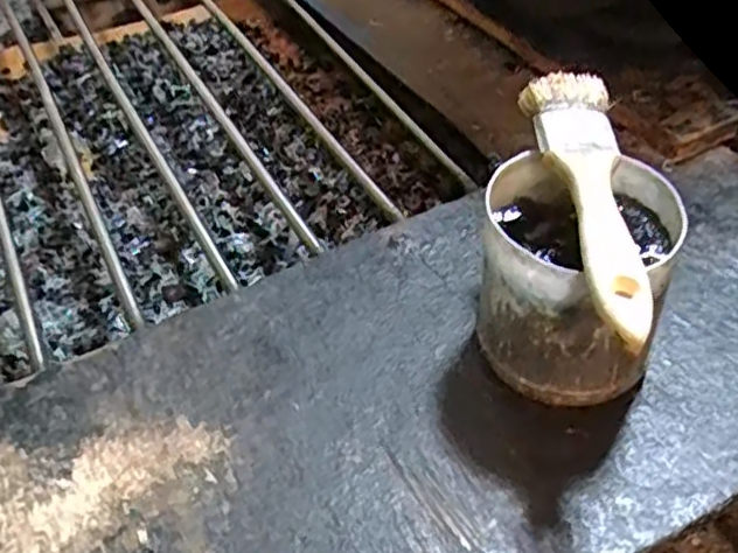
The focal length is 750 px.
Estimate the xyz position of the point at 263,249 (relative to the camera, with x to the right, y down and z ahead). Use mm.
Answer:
(-86, -22, 615)

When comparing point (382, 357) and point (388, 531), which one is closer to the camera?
point (388, 531)

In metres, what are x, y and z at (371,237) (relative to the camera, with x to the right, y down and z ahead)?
(0.002, -0.025, 0.475)

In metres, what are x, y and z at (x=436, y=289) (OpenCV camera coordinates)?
(0.039, 0.008, 0.440)

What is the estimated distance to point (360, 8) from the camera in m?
0.73

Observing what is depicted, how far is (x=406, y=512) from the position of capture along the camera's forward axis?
34.1 cm

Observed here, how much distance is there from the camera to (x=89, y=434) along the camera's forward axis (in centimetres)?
38.5

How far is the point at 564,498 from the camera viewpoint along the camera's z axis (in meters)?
0.34

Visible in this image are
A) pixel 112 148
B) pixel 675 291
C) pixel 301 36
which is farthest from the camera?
pixel 301 36

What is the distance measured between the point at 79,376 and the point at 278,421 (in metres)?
0.12

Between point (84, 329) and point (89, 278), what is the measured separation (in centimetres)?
4.8

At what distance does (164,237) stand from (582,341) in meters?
0.39

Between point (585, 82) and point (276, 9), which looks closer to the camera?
point (585, 82)

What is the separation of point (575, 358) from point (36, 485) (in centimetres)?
26.3

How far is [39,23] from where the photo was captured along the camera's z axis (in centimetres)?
98.6

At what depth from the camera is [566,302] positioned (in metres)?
0.32

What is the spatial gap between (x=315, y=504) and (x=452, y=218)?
0.21 m

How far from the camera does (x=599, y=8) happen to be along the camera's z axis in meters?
0.53

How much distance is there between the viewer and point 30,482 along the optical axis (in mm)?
367

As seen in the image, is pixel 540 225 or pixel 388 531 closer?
pixel 388 531

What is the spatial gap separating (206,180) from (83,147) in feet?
0.55

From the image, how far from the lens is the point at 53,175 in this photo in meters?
0.73

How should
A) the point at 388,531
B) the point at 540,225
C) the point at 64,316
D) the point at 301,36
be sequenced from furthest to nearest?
the point at 301,36, the point at 64,316, the point at 540,225, the point at 388,531
